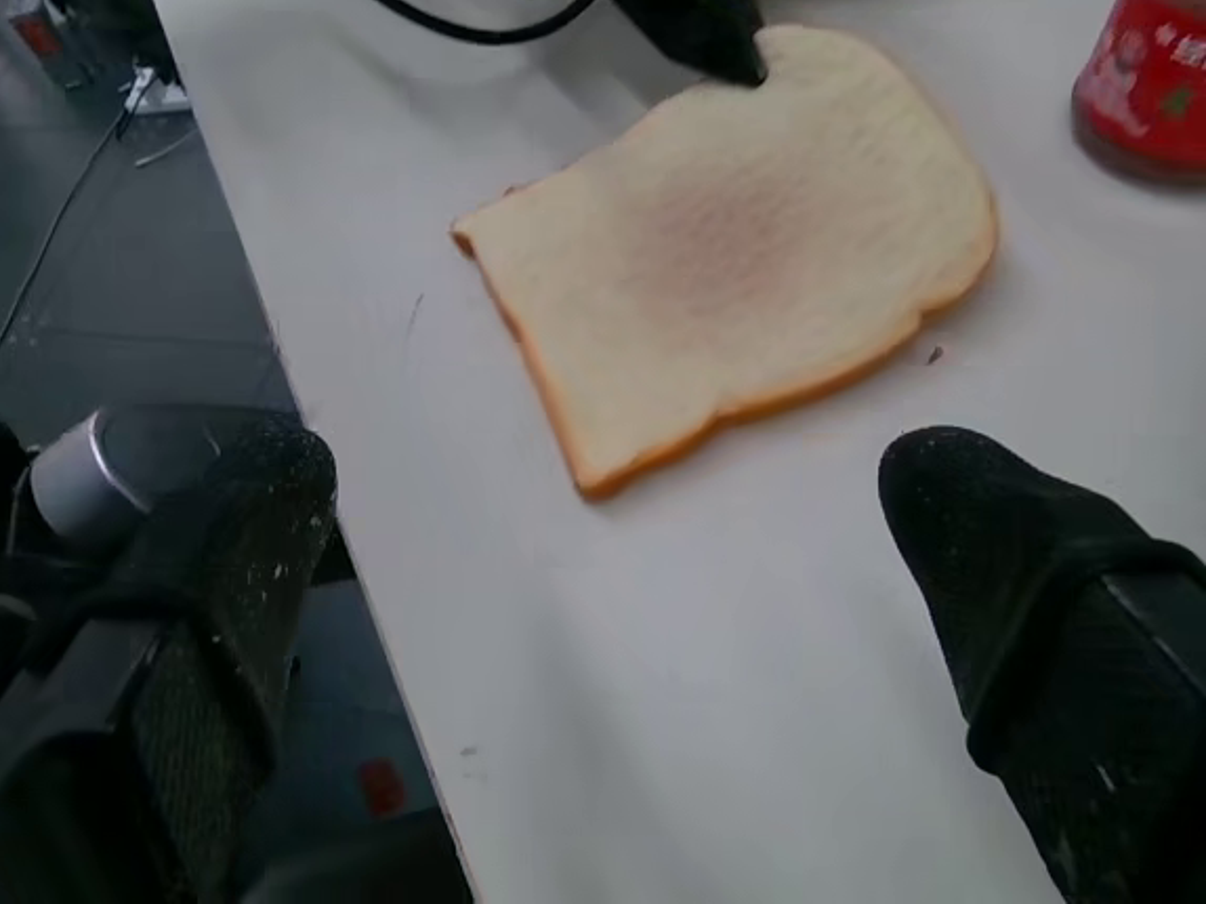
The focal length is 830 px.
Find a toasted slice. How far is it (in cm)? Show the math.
Location: (736, 257)
Endpoints: (535, 376), (943, 121)
Span in the image = sqrt((943 - 535)^2 + (376 - 121)^2) = 481 px
Real span ≈ 15.4 cm
Depth = focal length * real span / span in the image = 830 * 15.4 / 481 = 26.6 cm
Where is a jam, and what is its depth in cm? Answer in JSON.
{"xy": [1137, 104], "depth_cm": 23.2}
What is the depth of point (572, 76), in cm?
31.6
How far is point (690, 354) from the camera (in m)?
0.23
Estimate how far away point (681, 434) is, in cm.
22.7
